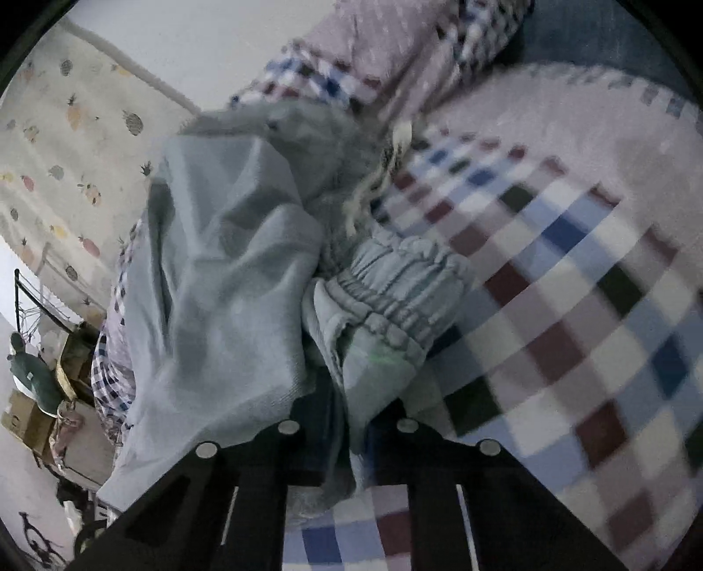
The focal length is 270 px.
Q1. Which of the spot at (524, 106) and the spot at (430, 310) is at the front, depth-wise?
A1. The spot at (430, 310).

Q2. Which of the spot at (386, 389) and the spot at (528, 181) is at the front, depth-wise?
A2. The spot at (386, 389).

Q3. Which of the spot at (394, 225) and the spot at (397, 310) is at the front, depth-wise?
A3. The spot at (397, 310).

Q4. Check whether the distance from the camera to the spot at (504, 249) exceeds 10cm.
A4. Yes.

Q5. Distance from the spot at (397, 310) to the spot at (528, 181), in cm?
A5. 17.5cm.

